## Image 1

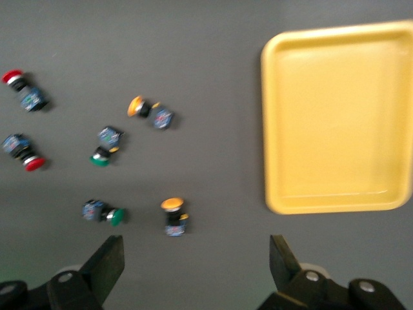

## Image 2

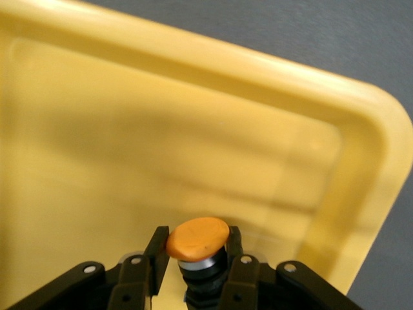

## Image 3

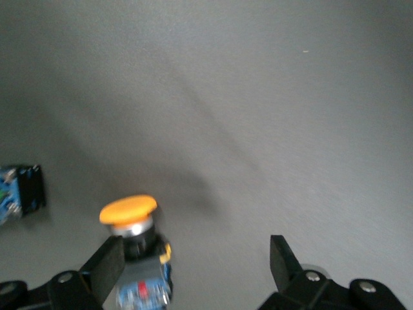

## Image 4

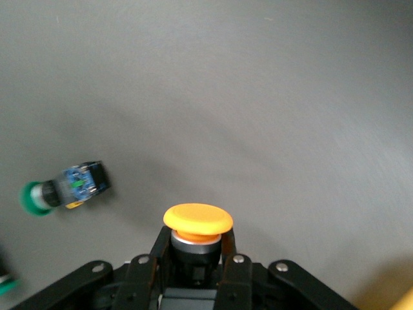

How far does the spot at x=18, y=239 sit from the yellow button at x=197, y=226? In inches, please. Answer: Measured in 3D, the distance from the yellow button at x=197, y=226 to the spot at x=18, y=239 is 11.4 inches.
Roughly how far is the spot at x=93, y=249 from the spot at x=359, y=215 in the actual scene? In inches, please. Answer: The actual distance between the spot at x=93, y=249 and the spot at x=359, y=215 is close to 11.6 inches.
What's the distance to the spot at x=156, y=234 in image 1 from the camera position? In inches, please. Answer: Judging by eye, the spot at x=156, y=234 in image 1 is 22.3 inches from the camera.
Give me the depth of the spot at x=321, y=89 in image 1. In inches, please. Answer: Along the camera's viewing axis, the spot at x=321, y=89 in image 1 is 18.0 inches out.
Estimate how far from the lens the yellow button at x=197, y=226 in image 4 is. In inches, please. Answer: Relative to the camera, the yellow button at x=197, y=226 in image 4 sits at a depth of 5.2 inches.
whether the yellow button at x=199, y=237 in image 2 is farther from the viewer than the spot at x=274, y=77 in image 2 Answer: Yes.
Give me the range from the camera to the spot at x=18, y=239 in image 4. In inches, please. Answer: The distance between the lens and the spot at x=18, y=239 in image 4 is 11.9 inches.
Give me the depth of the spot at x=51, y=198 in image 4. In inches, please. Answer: Seen from the camera, the spot at x=51, y=198 in image 4 lies at a depth of 10.1 inches.
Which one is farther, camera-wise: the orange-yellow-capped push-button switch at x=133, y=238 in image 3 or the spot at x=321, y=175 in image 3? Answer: Depth comparison of the orange-yellow-capped push-button switch at x=133, y=238 in image 3 and the spot at x=321, y=175 in image 3: the farther is the spot at x=321, y=175 in image 3.
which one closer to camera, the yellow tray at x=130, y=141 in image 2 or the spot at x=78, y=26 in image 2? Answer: Looking at the yellow tray at x=130, y=141 in image 2 and the spot at x=78, y=26 in image 2, what sits nearer the lens is the spot at x=78, y=26 in image 2.
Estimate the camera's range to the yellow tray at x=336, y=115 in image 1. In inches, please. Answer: The yellow tray at x=336, y=115 in image 1 is at a depth of 18.4 inches.
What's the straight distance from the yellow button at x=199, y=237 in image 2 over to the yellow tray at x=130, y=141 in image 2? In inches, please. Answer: The segment joining the yellow button at x=199, y=237 in image 2 and the yellow tray at x=130, y=141 in image 2 has a length of 2.9 inches.
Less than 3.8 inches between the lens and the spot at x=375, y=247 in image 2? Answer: No.
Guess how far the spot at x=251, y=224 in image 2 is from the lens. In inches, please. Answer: Seen from the camera, the spot at x=251, y=224 in image 2 lies at a depth of 6.7 inches.
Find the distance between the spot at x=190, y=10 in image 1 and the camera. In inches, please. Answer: The distance between the lens and the spot at x=190, y=10 in image 1 is 17.7 inches.
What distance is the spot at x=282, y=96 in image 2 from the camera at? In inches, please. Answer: The camera sees the spot at x=282, y=96 in image 2 at a depth of 5.3 inches.
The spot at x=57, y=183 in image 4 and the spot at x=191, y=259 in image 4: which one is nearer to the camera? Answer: Of the spot at x=57, y=183 in image 4 and the spot at x=191, y=259 in image 4, nearest the camera position is the spot at x=191, y=259 in image 4.
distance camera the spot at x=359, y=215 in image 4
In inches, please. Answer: The distance between the lens and the spot at x=359, y=215 in image 4 is 9.8 inches.
